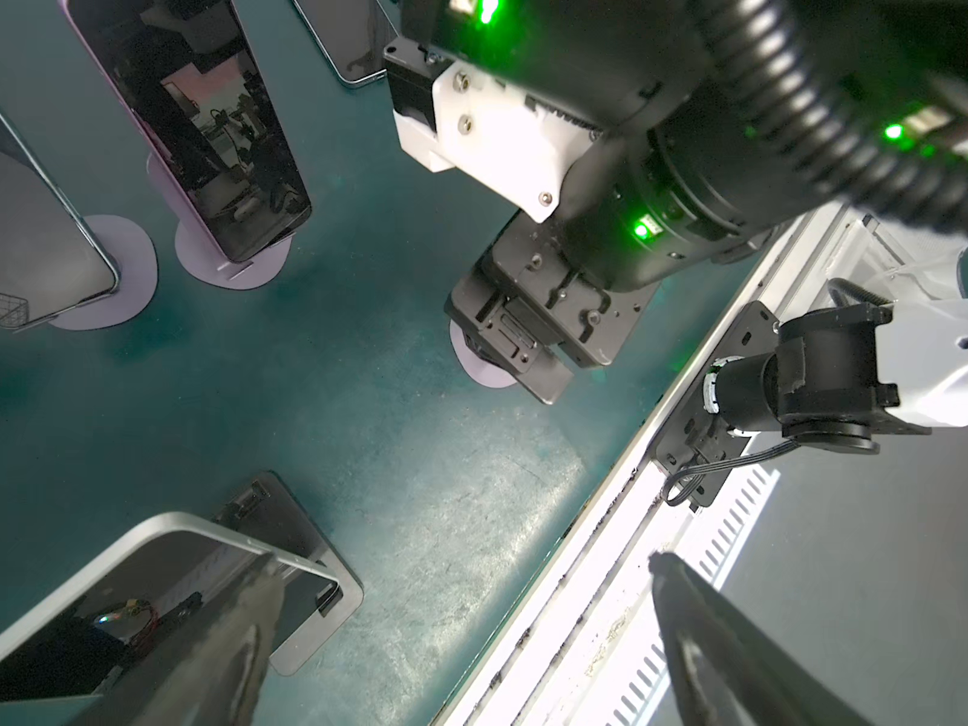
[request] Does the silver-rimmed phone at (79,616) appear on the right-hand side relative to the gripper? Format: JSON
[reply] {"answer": false}
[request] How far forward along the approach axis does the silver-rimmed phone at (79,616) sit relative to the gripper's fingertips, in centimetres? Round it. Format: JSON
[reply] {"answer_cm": 2}
